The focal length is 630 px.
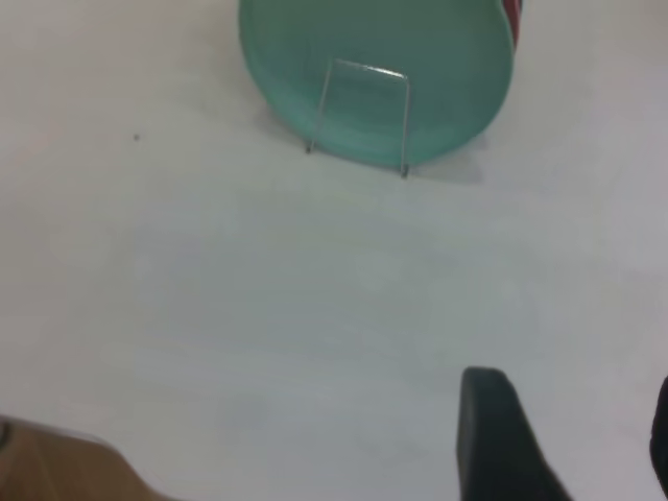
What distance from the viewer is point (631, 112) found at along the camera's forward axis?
0.59 meters

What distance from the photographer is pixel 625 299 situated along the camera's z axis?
0.49 metres

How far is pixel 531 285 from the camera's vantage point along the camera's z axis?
1.616 ft

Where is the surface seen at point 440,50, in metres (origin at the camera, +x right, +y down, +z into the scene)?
(0.087, -0.158, 0.492)

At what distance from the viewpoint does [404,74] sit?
513 millimetres

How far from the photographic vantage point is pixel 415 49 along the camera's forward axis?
1.633ft

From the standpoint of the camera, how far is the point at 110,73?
1.887 feet

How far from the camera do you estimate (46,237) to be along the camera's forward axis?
0.49m

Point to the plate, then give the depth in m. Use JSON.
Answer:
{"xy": [438, 43], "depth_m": 0.488}

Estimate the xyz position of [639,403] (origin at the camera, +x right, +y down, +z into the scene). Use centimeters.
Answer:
(21.8, 10.4, 44.9)

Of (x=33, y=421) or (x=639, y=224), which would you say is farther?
(x=639, y=224)

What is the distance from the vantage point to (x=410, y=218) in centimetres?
51.7

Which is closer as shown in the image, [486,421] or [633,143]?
[486,421]

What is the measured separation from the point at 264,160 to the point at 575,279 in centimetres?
26.9

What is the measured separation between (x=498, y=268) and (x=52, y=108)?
0.40 metres

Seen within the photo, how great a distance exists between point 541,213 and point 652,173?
0.12 m

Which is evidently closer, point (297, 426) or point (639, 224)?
point (297, 426)

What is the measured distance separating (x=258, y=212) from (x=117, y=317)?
0.14 meters
